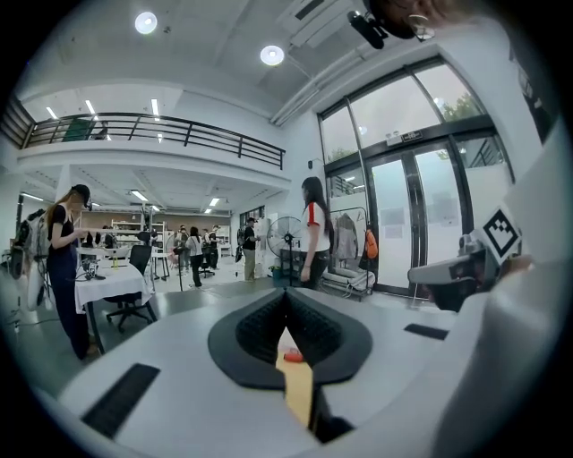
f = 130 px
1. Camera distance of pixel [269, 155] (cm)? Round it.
About 361cm.
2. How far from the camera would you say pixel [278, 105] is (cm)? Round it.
About 347cm.
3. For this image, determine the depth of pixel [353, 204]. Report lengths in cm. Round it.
About 256cm.
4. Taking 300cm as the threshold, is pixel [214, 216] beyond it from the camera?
Yes.
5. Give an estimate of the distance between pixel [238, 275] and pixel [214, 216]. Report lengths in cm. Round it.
About 300cm.
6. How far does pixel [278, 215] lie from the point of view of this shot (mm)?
About 3581mm.
